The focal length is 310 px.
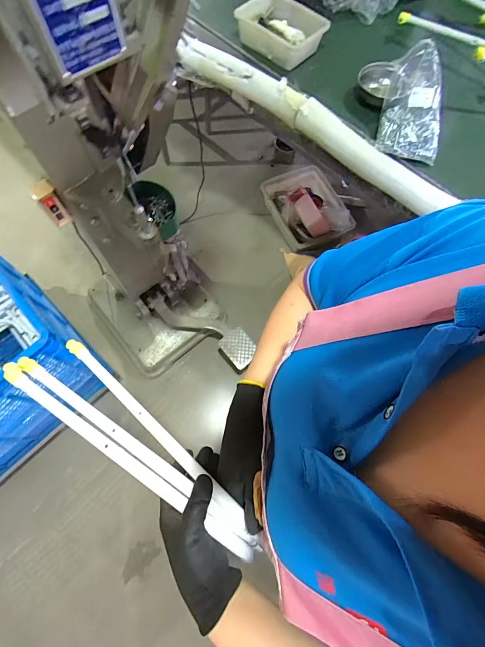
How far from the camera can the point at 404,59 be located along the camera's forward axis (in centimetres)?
83.6

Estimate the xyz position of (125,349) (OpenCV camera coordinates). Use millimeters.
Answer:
(-543, 122, 1434)

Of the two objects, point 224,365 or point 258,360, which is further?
point 224,365

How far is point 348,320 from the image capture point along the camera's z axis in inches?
9.77

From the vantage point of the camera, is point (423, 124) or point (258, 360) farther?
point (423, 124)

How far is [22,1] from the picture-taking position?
247 mm

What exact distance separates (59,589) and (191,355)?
3.365 ft

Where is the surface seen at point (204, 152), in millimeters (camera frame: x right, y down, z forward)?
(-261, -1166, 2108)

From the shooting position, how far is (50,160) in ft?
2.128

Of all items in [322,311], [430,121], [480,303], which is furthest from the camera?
[430,121]

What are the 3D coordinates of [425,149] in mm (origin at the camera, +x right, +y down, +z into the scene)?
(480, -456, 822)

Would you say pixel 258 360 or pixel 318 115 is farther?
pixel 318 115

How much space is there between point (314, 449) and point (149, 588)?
4.429 feet

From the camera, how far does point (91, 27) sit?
0.280m

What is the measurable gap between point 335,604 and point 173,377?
1.329 m

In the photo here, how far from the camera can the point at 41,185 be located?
72.8 centimetres

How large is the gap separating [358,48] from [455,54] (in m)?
0.348

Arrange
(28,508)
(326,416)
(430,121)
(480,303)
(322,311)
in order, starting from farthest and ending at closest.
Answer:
(28,508) > (430,121) > (322,311) > (326,416) > (480,303)

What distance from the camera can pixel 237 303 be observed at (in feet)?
5.652

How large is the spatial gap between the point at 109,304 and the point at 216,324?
1.733ft

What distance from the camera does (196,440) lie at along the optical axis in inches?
55.61

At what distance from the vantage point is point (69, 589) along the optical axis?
118.3 centimetres

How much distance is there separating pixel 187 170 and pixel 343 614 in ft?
7.145
